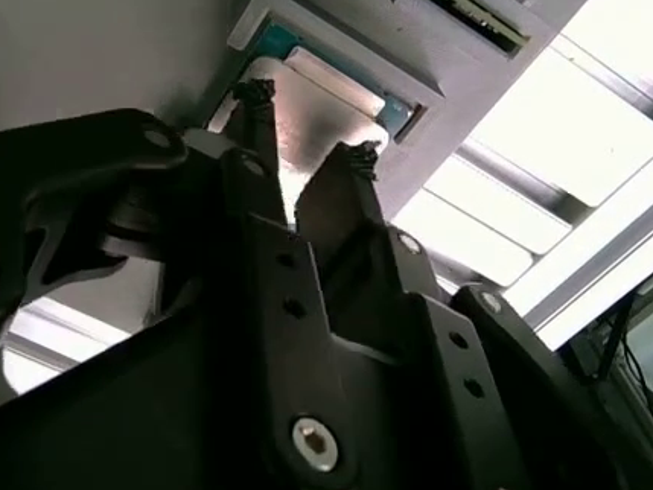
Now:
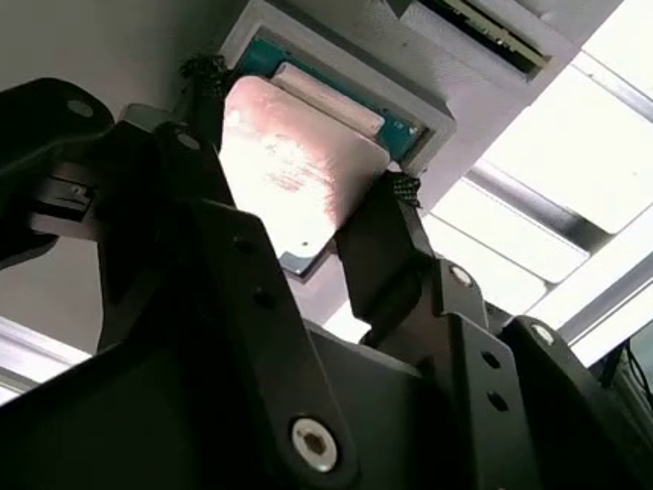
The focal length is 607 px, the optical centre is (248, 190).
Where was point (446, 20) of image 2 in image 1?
[436, 4]
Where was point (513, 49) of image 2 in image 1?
[497, 30]
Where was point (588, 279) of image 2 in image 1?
[570, 251]
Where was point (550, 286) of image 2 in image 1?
[536, 258]
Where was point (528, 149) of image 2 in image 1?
[514, 128]
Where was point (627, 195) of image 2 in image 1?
[607, 171]
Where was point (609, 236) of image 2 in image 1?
[590, 209]
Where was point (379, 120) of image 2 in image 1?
[379, 101]
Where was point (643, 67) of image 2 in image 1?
[618, 51]
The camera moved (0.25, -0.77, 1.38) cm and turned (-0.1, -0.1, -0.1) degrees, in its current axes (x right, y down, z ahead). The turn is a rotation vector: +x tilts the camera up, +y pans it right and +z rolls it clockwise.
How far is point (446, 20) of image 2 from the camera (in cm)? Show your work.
Match in image 1: (436, 4)
Lens distortion: small
Without the rotation = (436, 4) rotated by (0.1, 0.1, 0.1) degrees = (438, 3)
Shift in y = 3 - 20 = -17 px
Pixels from centre = 3 - 190 = -187 px
Depth = (focal length * move down - pixels from centre * move ahead) / shift = (607 * (-0.77) - (-187) * 1.38) / (-17) = (-467.39 - (-258.06)) / (-17) = -209.33 / (-17) = 12.3 cm
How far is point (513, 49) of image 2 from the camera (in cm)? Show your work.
Match in image 1: (497, 30)
Lens distortion: small
Without the rotation = (497, 30) rotated by (0.1, 0.1, 0.1) degrees = (499, 29)
Shift in y = 29 - 49 = -20 px
Pixels from centre = 29 - 190 = -161 px
Depth = (focal length * move down - pixels from centre * move ahead) / shift = (607 * (-0.77) - (-161) * 1.38) / (-20) = (-467.39 - (-222.18)) / (-20) = -245.21 / (-20) = 12.3 cm
